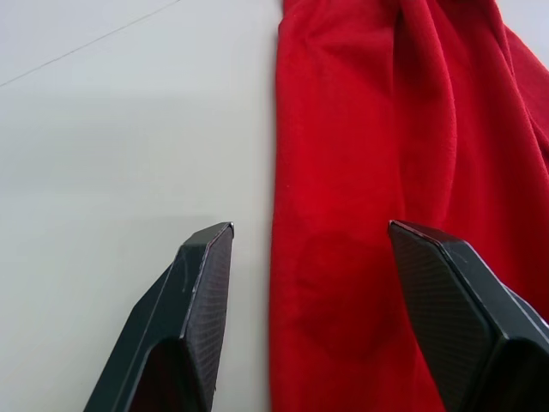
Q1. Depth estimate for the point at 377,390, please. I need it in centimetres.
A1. Estimated at 8.4 cm.

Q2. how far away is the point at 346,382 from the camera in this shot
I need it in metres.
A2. 0.085 m, roughly.

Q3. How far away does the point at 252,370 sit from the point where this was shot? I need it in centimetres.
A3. 9.5 cm, roughly.

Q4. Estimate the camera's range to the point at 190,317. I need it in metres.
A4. 0.060 m or so.

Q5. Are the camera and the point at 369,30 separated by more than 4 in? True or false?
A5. True.

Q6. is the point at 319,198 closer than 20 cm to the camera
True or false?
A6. True.

